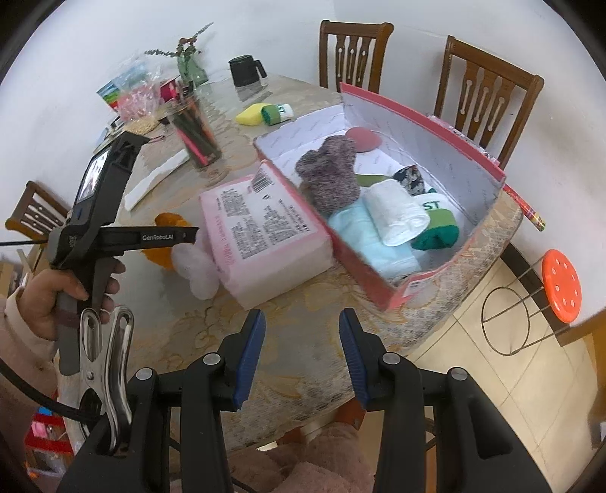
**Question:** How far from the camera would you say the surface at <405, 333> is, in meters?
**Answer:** About 0.19 m from the camera.

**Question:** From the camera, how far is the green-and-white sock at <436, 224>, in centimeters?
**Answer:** The depth is 19 cm.

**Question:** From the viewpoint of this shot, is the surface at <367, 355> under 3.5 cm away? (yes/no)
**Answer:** no

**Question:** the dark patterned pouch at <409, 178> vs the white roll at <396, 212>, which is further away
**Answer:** The farther one is the dark patterned pouch.

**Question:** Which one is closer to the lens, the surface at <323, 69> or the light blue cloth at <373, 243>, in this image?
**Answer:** That's the light blue cloth at <373, 243>.

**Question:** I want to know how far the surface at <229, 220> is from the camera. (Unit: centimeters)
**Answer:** Approximately 21 cm.

